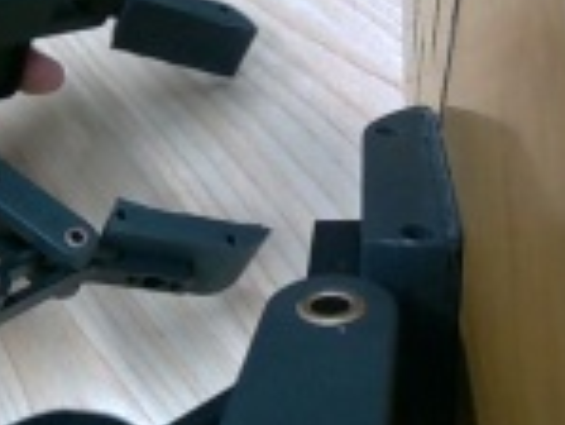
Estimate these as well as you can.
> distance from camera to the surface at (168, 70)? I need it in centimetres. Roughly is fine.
29 centimetres
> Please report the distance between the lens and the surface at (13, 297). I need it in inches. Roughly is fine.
7 inches
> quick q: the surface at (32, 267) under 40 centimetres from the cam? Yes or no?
Yes
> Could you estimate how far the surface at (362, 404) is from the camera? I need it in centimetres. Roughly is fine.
7 centimetres
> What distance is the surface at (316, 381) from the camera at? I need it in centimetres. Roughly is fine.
7 centimetres
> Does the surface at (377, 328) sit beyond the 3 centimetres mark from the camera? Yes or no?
Yes
